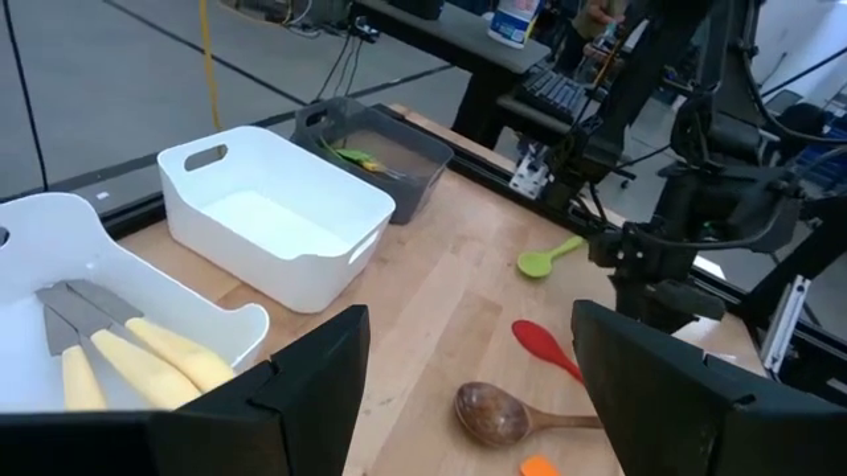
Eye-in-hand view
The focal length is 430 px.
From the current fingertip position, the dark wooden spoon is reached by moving 5 centimetres right, 20 centimetres down and 18 centimetres forward.
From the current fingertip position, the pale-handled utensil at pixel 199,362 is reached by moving 13 centimetres left, 8 centimetres down and 10 centimetres forward.
